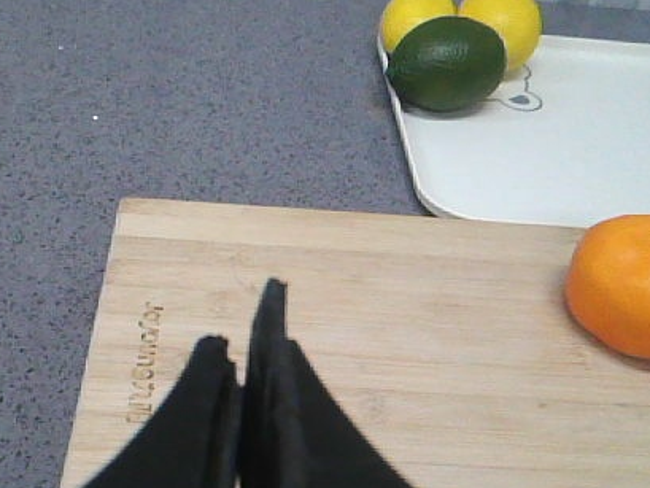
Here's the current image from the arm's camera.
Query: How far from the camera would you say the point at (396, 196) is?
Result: ~19.6 inches
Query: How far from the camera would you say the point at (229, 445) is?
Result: ~4.0 inches
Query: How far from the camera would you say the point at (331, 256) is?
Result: ~16.5 inches
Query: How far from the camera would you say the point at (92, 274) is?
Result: ~15.8 inches
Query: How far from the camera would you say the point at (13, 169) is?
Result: ~18.1 inches
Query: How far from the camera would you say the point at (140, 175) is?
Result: ~18.6 inches
